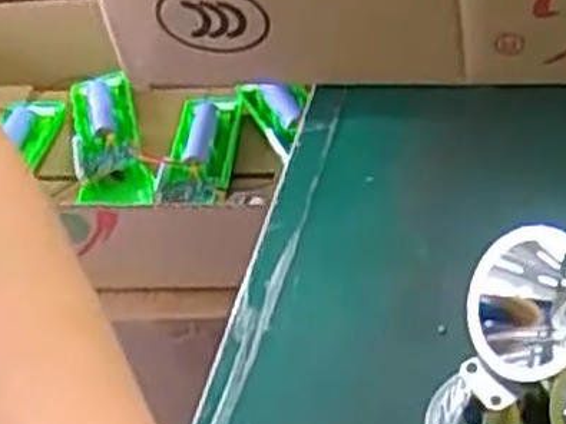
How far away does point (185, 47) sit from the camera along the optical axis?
447mm

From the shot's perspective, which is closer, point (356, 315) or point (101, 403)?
point (101, 403)

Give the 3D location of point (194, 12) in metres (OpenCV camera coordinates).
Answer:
(-0.036, -0.083, 0.425)

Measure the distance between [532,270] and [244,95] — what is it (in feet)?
1.567

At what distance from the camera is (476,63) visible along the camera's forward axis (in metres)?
0.421

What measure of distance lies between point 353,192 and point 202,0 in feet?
0.334

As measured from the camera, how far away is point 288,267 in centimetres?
36.9

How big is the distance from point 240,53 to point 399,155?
0.086m

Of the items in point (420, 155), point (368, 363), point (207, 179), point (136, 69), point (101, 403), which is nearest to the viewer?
point (101, 403)

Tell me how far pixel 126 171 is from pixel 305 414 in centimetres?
41.2

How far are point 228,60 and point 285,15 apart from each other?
1.77 inches

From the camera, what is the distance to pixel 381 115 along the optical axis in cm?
42.7

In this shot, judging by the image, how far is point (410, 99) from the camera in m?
0.434

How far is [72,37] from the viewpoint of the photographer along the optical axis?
818 millimetres

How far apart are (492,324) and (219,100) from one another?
0.491m

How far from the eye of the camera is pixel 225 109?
747mm

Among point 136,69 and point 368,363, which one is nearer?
point 368,363

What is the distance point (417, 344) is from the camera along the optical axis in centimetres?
33.3

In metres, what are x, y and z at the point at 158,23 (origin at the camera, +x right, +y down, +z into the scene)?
(-0.052, -0.080, 0.439)

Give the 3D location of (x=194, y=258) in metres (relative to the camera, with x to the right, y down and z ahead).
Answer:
(-0.052, 0.028, 0.618)

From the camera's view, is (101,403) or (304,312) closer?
(101,403)

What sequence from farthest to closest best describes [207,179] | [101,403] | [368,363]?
[207,179]
[368,363]
[101,403]

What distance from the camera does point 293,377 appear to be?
33.4cm
